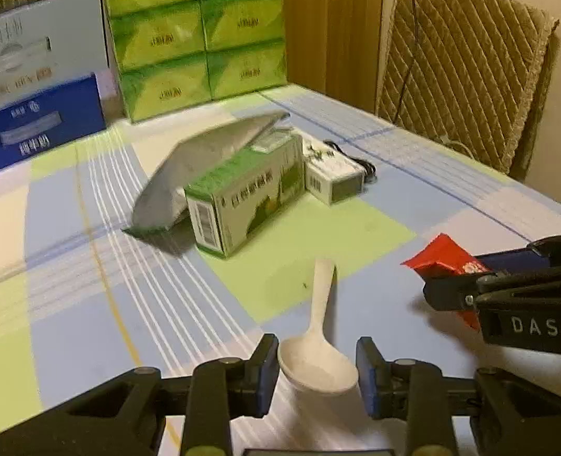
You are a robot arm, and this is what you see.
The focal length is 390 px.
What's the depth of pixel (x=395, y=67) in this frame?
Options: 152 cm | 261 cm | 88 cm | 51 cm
88 cm
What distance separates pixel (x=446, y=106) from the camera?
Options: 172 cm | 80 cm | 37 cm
80 cm
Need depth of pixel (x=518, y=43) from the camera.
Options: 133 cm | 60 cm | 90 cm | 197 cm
60 cm
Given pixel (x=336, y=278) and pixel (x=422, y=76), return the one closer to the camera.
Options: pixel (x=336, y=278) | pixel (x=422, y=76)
pixel (x=336, y=278)
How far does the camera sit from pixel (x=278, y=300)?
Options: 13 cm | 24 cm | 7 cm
24 cm
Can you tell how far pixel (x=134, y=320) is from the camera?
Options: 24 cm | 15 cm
24 cm
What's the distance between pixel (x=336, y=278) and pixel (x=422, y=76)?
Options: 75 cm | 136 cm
75 cm
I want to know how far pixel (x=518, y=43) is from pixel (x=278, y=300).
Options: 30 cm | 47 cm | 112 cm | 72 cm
72 cm
